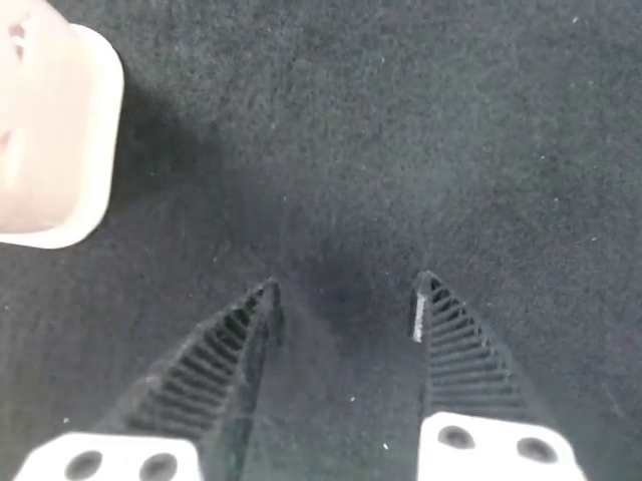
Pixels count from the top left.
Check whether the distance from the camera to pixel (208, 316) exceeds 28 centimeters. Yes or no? No
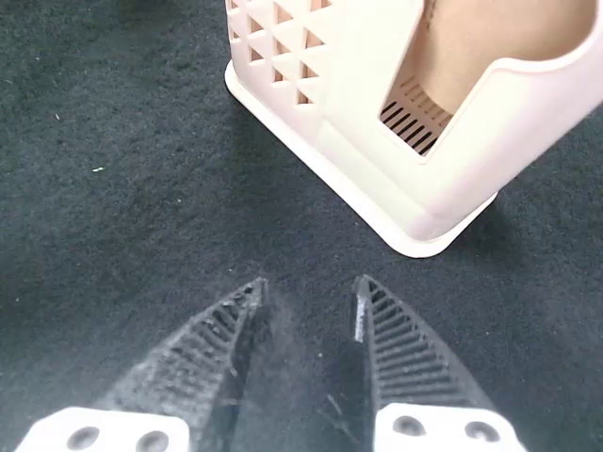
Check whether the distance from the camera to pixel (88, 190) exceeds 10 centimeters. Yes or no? Yes
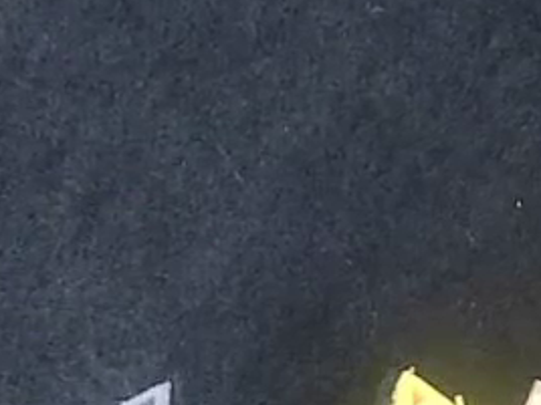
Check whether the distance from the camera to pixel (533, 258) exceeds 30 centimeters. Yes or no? No
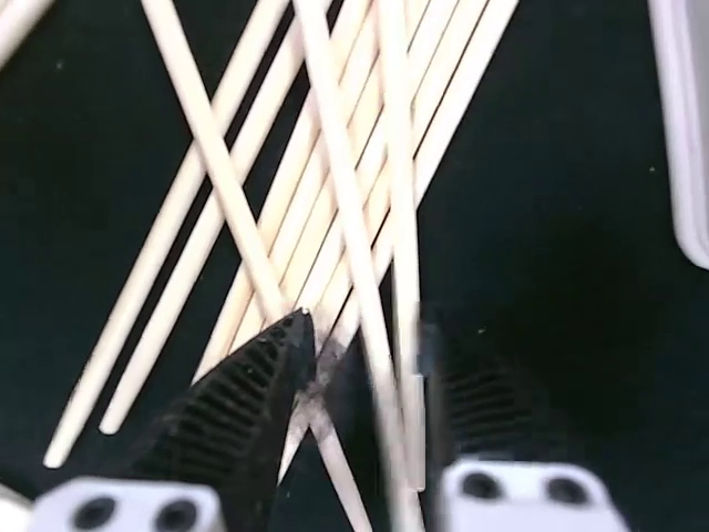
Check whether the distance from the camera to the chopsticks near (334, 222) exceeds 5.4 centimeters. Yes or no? Yes
